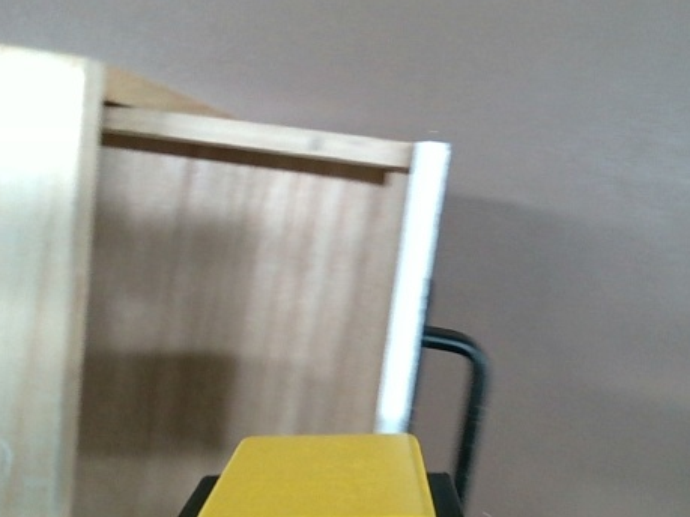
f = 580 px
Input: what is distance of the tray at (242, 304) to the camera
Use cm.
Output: 26.9 centimeters from the camera.
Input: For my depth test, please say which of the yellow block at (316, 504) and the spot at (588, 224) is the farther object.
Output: The spot at (588, 224) is deeper.
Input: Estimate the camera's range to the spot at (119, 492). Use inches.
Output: The camera is 11.2 inches from the spot at (119, 492).
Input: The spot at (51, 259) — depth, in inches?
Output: Looks like 7.7 inches.
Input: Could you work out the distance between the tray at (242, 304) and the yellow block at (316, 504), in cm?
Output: Just about 15.8 centimeters.
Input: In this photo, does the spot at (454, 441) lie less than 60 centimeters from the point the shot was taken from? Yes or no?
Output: yes
